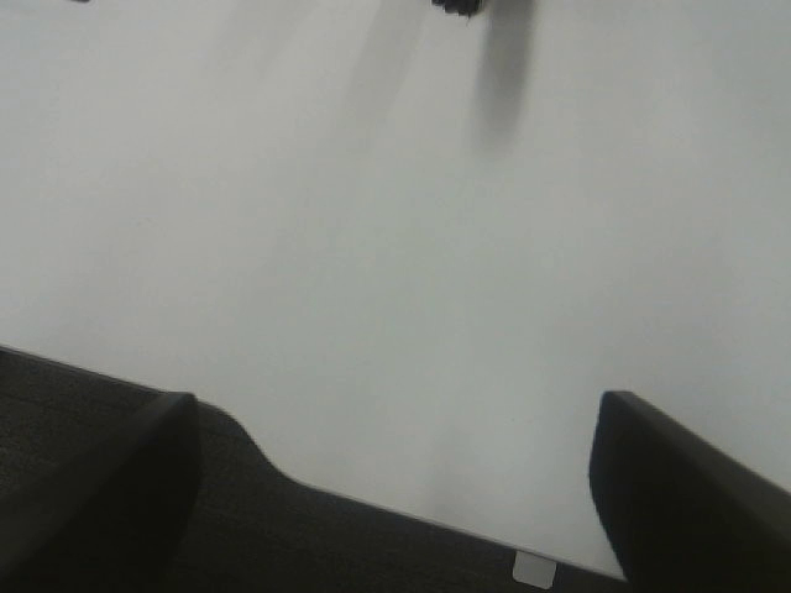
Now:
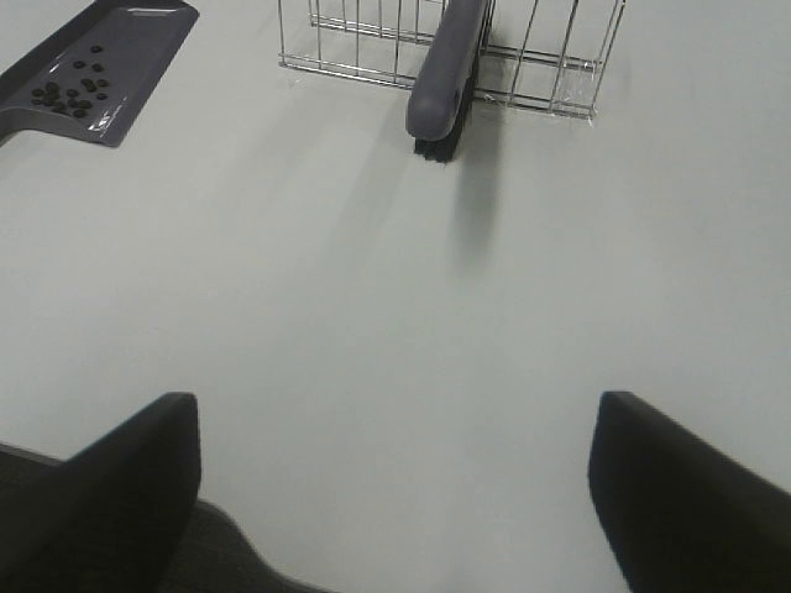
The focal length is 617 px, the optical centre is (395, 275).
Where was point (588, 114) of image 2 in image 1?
out of view
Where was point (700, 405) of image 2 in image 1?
[739, 306]
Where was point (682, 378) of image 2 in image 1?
[723, 276]
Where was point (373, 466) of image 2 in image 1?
[383, 370]
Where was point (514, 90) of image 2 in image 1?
out of view
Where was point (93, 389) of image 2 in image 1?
[86, 286]
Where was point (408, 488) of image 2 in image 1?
[419, 393]
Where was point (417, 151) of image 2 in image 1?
[435, 2]
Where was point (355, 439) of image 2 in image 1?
[364, 341]
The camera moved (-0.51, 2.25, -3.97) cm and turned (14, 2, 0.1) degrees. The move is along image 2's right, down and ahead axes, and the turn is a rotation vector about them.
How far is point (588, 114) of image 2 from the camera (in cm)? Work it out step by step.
In image 1: out of view, so can't triangulate
Depth ≈ 56.5 cm
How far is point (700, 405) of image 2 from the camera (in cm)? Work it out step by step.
In image 1: (739, 306)
Lens distortion: small
Without the rotation = (739, 306) rotated by (-14, -2, -0.1) degrees = (725, 459)
Parallax in y = 459 − 405 = 54 px
Pixels from centre = 459 − 275 = 184 px
Depth = (focal length × move down − pixels from centre × move ahead) / parallax = (617 × 2.25 − 184 × (-3.97)) / 54 = (1388.25 − (-730.48)) / 54 = 2118.73 / 54 = 39.2 cm
